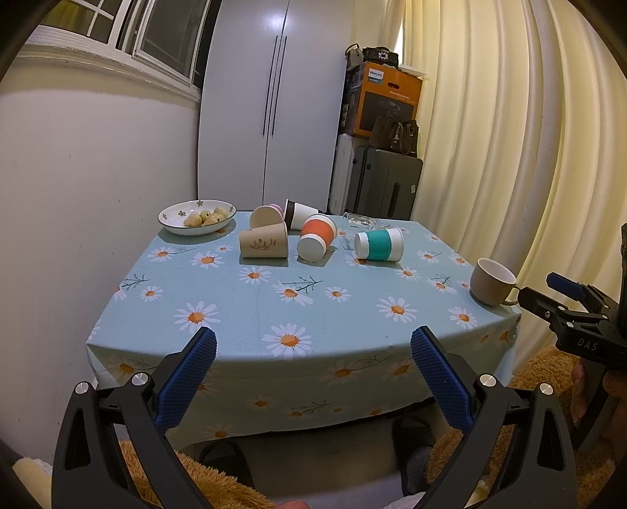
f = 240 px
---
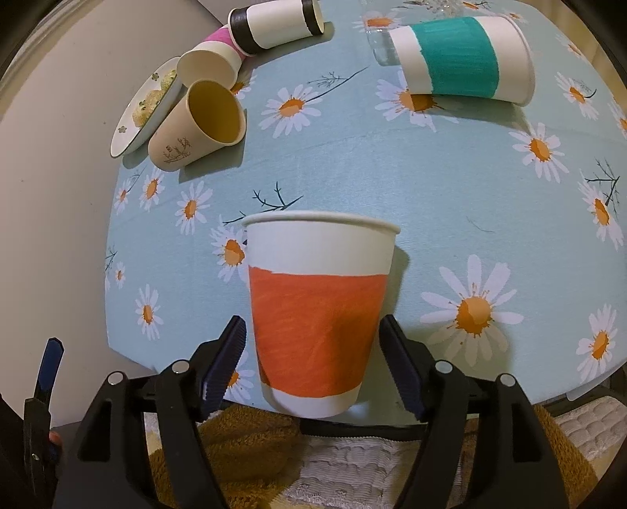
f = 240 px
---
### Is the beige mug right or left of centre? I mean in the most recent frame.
left

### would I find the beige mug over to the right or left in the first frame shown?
right

